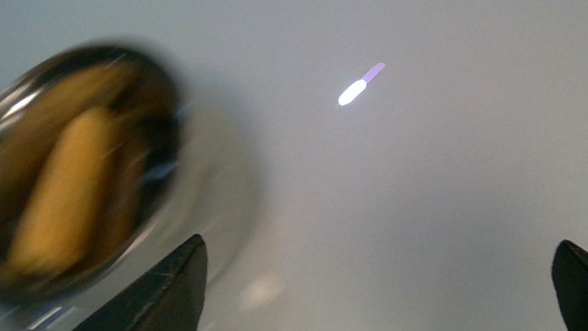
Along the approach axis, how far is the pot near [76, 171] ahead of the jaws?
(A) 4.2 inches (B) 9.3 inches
(B)
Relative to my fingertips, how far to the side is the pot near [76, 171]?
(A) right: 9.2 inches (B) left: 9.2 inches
(B)
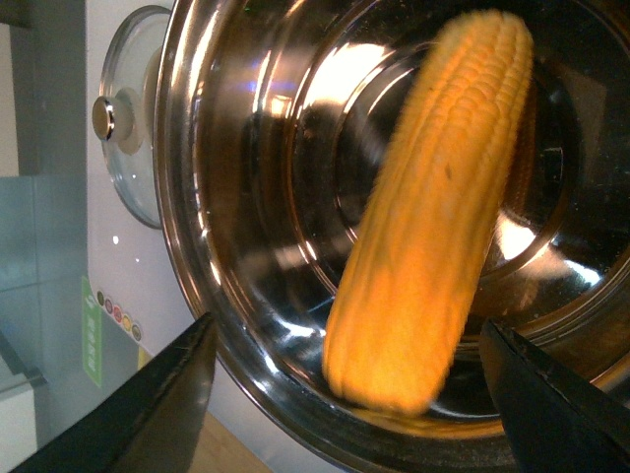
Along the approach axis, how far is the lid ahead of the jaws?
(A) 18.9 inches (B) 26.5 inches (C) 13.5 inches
(C)
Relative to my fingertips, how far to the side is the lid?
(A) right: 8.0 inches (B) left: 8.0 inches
(B)
